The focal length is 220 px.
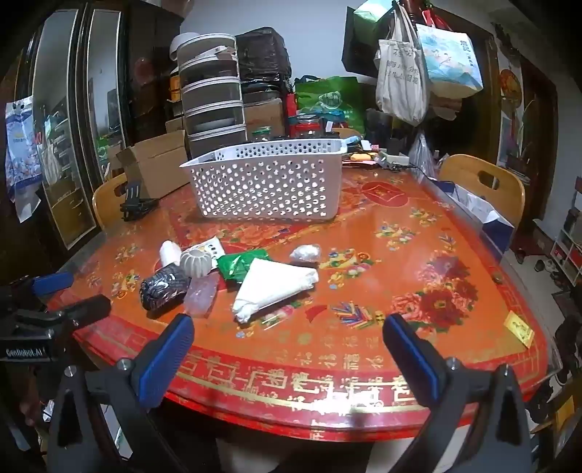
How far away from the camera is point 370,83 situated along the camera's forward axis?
1046 millimetres

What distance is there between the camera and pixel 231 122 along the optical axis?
0.714 meters

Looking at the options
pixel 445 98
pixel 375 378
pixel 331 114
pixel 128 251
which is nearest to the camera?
pixel 375 378

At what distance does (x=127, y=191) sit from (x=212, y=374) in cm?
56.7

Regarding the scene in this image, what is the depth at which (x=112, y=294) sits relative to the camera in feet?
0.867

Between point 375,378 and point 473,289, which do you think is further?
point 473,289

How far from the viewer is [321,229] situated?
36.4cm

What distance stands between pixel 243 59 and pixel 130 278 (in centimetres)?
120.6

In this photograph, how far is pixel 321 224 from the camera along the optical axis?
376mm

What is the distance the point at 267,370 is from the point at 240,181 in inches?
11.23

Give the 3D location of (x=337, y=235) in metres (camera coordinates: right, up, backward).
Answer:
(0.075, 0.021, -0.346)

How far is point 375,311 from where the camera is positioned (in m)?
0.217

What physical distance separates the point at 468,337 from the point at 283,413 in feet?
0.641

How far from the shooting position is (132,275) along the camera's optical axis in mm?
300

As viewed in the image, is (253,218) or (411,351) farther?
(253,218)

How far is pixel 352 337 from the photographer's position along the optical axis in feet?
0.639

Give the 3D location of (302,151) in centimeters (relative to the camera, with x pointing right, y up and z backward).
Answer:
(3.1, 22.6, -48.5)

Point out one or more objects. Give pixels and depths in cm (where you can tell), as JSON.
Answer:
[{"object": "wooden chair", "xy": [483, 181]}, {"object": "grey ribbed pumpkin-shaped cushion", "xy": [196, 262], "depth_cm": 26.0}, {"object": "folded white cloth", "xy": [276, 287], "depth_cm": 22.6}, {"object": "clear plastic bag", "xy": [202, 293]}]
